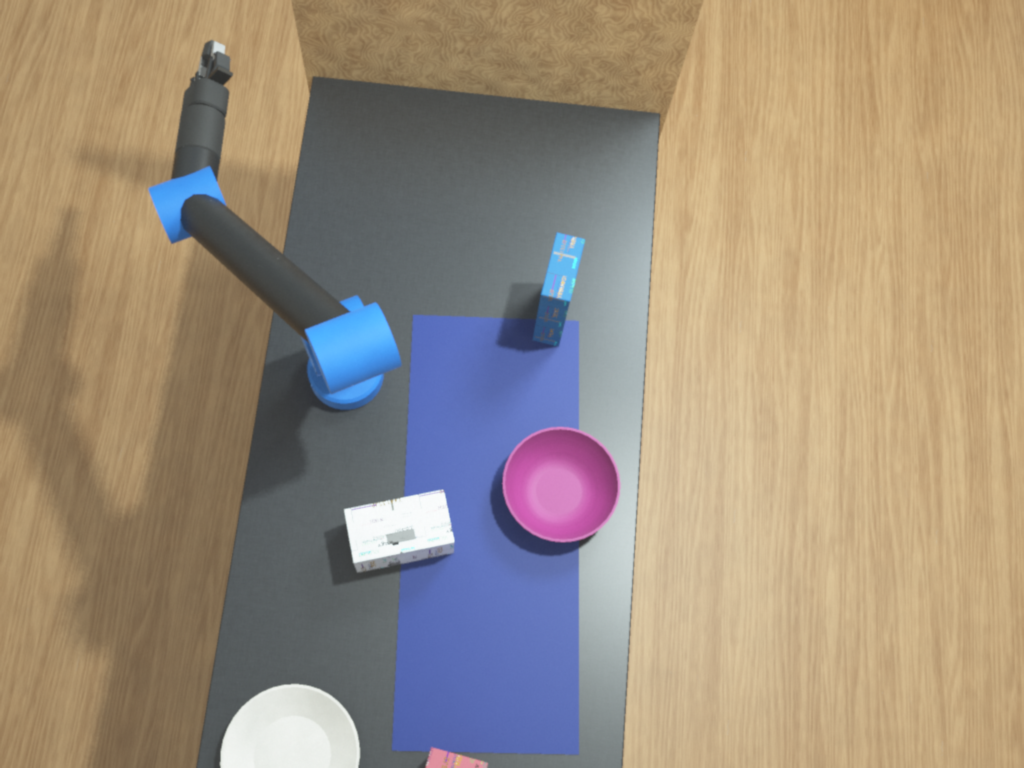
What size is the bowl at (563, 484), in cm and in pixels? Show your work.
True size ~ 15.1 cm
Opposite edges: (503, 484), (619, 484)
Apparent size = 619 - 503 = 116 px
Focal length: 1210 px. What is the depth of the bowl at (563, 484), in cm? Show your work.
Depth = focal length * true size / apparent size = 1210 * 15.1 / 116 = 157.5 cm
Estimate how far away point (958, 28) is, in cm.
264.5
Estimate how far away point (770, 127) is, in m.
2.540
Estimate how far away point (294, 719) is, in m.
1.478
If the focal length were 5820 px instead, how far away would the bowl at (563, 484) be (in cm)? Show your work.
Depth = focal length * true size / apparent size = 5820 * 15.1 / 116 = 757.6 cm
